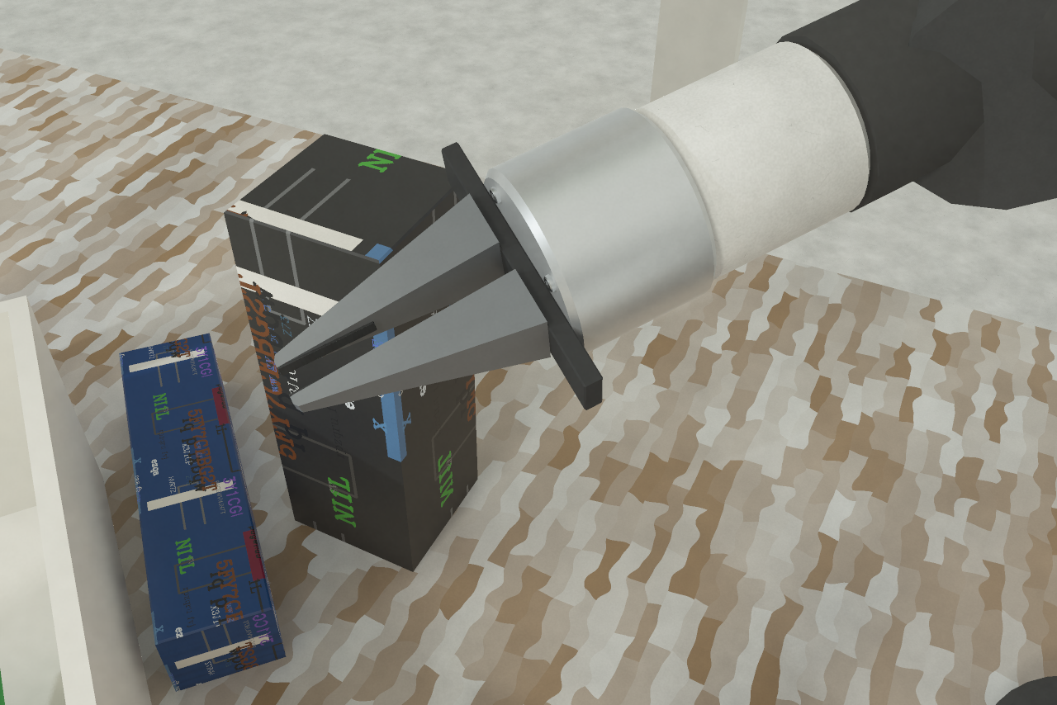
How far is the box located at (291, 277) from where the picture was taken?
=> ~37.1 centimetres.
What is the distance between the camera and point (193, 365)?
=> ~51.4 centimetres.
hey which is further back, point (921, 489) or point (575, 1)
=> Point (575, 1).
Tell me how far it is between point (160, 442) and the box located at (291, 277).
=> ~15.3 centimetres.
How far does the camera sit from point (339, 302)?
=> ~29.2 centimetres.
